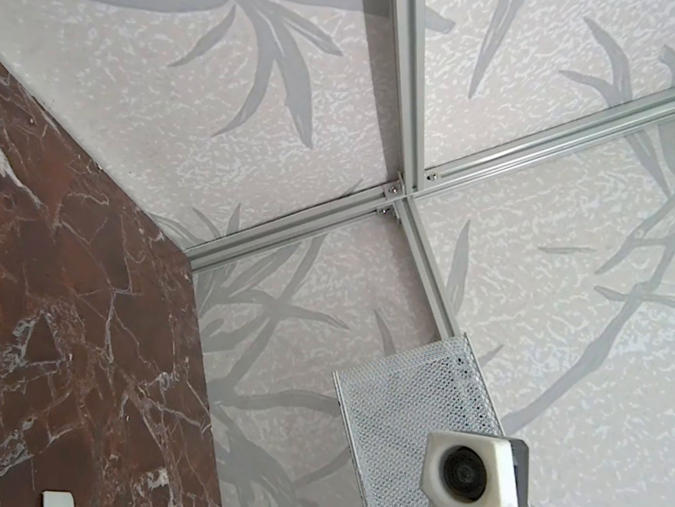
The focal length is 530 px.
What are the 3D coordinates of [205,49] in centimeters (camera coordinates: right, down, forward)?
(-14.7, -20.6, 56.3)

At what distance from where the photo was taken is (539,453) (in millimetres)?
733

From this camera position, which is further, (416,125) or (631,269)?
(631,269)

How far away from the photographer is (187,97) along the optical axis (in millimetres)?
611

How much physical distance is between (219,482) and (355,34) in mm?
602

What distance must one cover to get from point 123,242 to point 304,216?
0.343 meters

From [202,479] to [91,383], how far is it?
25.8 centimetres

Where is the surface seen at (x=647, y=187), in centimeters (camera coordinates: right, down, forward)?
(44.8, -9.0, 85.3)

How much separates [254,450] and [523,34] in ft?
2.094

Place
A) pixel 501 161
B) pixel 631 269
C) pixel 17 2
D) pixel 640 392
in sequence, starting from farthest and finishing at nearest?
1. pixel 501 161
2. pixel 631 269
3. pixel 640 392
4. pixel 17 2

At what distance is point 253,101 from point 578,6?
0.397 m

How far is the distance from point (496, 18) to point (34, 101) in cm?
52.1

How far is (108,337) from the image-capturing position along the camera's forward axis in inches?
20.17

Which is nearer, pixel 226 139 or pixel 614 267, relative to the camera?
pixel 226 139

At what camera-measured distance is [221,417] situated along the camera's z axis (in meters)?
0.799

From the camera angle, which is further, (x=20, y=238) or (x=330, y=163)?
(x=330, y=163)

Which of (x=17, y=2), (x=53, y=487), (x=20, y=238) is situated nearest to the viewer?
(x=53, y=487)

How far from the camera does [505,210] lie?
86.5 cm

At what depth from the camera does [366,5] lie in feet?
1.909

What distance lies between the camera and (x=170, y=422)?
60.9 centimetres

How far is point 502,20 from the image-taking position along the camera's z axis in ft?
2.163

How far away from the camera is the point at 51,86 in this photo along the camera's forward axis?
0.526 metres

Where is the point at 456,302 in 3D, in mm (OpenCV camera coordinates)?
(170, 69, 821)
